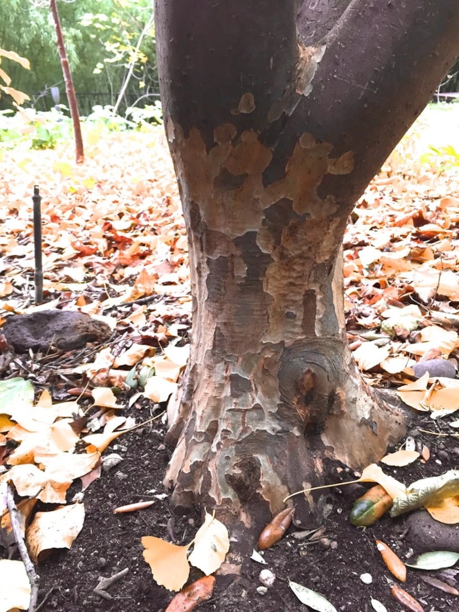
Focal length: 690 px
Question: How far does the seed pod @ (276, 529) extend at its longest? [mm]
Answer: Looks like 67 millimeters.

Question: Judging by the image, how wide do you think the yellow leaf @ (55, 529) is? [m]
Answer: Looks like 0.057 meters.

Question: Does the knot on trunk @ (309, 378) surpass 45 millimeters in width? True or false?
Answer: True.

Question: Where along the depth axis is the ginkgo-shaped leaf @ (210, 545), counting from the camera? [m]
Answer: About 0.826 meters from the camera.

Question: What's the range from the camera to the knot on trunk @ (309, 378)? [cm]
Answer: 89.5 centimeters or so.

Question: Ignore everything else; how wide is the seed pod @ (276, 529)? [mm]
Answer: 23 millimeters or so.

